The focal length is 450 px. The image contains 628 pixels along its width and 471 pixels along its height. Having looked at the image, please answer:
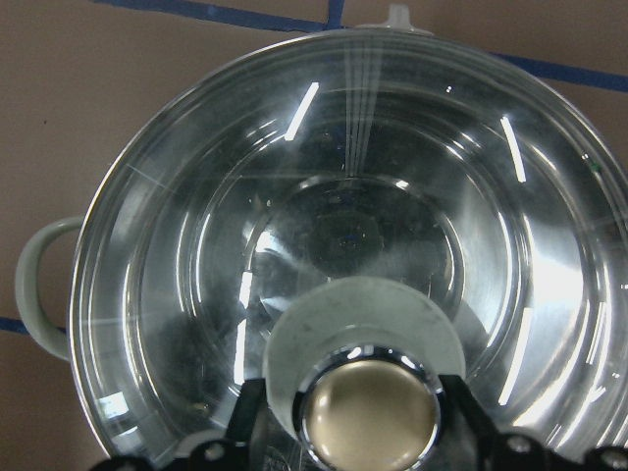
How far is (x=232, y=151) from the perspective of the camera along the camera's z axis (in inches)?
8.48

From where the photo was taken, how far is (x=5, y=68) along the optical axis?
301 mm

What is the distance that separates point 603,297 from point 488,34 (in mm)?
181

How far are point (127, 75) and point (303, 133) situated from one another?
0.149 metres

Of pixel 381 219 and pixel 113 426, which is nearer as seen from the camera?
pixel 113 426

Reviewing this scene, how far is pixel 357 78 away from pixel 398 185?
0.304 ft

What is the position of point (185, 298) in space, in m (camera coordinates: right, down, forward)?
(-0.074, 0.037, 0.251)

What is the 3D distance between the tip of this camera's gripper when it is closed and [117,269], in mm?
115

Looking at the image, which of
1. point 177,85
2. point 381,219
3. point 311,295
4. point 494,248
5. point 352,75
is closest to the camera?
point 311,295

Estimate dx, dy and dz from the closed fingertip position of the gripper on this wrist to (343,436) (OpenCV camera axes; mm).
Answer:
(-4, 1, -25)

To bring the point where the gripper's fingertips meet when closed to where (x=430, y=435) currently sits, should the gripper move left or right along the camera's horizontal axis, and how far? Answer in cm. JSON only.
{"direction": "right", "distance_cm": 2.2}

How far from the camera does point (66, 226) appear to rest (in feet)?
0.654

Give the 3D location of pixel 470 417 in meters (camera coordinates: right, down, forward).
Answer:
(0.041, 0.051, 0.125)

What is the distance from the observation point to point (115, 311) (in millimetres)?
203

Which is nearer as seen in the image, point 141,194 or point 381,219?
point 141,194

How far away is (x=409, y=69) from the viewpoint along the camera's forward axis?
0.589 feet

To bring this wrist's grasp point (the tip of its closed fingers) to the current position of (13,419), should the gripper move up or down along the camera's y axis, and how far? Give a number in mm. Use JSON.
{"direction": "down", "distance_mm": 85}

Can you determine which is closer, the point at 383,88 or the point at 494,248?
the point at 383,88

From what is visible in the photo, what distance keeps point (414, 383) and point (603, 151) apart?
0.118m

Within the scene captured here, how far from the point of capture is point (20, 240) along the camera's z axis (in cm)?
32.4

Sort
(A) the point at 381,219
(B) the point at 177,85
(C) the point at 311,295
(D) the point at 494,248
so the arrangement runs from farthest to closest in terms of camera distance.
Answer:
(B) the point at 177,85 > (A) the point at 381,219 > (D) the point at 494,248 > (C) the point at 311,295

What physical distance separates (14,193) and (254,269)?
18.5 cm

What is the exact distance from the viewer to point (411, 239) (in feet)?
0.917

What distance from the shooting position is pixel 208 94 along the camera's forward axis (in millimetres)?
172

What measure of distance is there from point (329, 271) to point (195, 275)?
82 millimetres

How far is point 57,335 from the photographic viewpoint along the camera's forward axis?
8.32 inches

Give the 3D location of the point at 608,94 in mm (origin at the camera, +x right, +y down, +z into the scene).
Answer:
(188, -90, 294)
